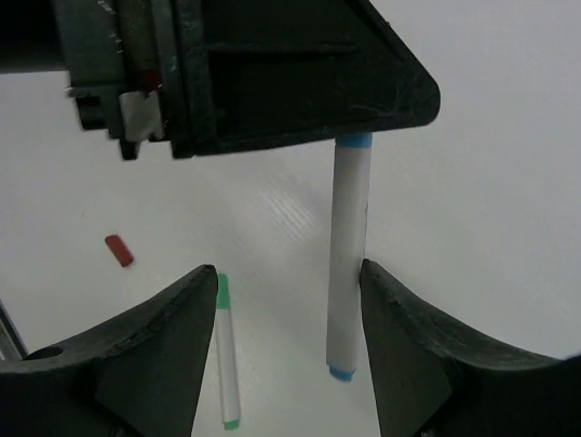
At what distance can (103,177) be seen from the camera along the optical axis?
0.415 meters

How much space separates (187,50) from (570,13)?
0.429 m

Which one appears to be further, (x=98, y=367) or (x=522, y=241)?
(x=522, y=241)

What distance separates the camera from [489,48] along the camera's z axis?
38.5cm

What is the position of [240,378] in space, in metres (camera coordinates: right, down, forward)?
(-0.040, 0.128, 0.344)

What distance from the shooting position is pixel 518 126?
36.1 cm

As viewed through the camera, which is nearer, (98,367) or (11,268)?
(98,367)

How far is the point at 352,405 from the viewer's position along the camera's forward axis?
32.4cm

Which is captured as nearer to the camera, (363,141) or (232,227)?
(363,141)

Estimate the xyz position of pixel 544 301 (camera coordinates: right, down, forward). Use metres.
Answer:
(0.196, 0.064, 0.321)

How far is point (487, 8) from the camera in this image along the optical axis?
396 mm

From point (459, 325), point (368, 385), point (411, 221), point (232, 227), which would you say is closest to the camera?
point (459, 325)

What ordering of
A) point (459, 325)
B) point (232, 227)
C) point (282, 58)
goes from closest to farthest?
point (459, 325) → point (282, 58) → point (232, 227)

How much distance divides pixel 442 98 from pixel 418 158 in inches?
2.44

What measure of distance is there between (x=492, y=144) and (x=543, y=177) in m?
0.049

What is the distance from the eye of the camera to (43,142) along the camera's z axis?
1.439 feet

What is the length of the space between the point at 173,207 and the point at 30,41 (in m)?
0.303

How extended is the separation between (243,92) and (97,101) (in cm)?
3.7

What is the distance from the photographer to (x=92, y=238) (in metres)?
0.400

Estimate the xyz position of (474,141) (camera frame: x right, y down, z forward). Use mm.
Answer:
(159, -67, 364)

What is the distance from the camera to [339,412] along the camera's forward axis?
325 millimetres

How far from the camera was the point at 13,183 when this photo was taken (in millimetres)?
431

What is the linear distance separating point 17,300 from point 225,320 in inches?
7.89
